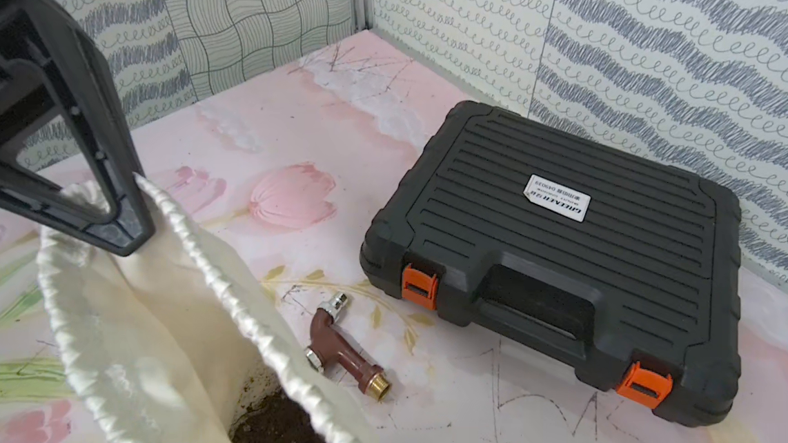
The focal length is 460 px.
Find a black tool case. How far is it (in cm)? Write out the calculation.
Location: (551, 239)
Endpoints: (406, 173), (737, 322)
Size in the image = √((737 − 406)² + (322 − 173)²) = 363 px
Physical size ≈ 35.8 cm
Distance from the camera = focal length × physical size / size in the image = 460 × 35.8 / 363 = 45.4 cm
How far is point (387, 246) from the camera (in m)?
0.457
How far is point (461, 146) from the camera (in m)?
0.554
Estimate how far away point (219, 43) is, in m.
0.733
